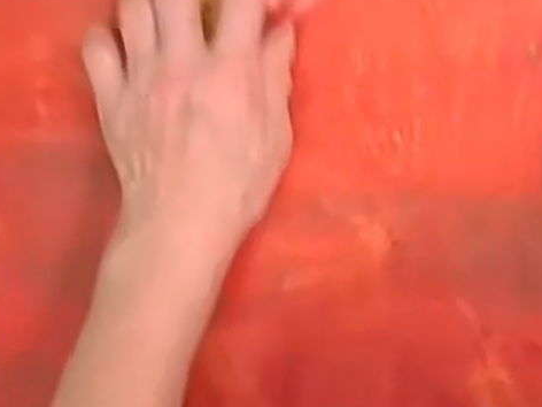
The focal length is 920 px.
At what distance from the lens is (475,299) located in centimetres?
43.1

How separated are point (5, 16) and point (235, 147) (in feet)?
0.538

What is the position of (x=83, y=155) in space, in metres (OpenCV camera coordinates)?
(-0.094, -0.025, 0.495)

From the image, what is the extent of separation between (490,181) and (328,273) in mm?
90

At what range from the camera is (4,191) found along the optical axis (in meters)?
0.498

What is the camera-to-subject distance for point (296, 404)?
0.454m

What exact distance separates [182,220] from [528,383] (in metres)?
0.176

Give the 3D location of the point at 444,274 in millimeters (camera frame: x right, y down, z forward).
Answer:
(84, 34, 436)

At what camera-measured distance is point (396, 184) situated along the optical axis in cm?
44.3

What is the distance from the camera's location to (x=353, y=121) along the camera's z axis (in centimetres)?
44.8

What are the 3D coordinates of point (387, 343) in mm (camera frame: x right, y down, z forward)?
(56, 66, 440)

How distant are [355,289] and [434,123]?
3.48 inches

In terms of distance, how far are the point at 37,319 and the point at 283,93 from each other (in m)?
0.176

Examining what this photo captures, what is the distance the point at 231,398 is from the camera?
45.9cm

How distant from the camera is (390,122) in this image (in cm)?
44.3

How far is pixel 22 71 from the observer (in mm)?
502

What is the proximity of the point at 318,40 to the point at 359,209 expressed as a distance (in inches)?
3.34

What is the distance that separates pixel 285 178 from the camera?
45.4cm
